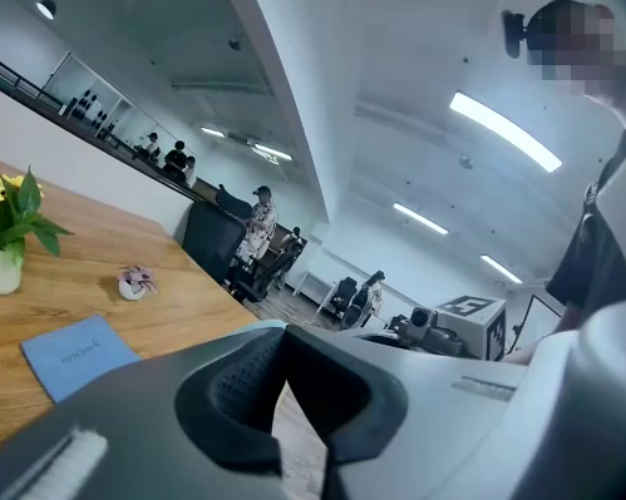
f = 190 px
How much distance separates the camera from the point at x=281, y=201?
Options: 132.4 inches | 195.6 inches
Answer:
195.6 inches
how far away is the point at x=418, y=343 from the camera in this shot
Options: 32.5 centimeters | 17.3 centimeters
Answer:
17.3 centimeters
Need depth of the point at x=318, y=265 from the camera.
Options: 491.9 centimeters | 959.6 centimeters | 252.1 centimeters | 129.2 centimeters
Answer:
491.9 centimeters
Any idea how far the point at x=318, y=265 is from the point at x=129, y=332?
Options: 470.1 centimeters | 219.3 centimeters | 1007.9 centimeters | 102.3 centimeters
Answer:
470.1 centimeters
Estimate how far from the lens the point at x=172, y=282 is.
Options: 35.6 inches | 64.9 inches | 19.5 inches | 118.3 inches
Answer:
19.5 inches
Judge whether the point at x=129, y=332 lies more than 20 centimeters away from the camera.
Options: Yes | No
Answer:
Yes
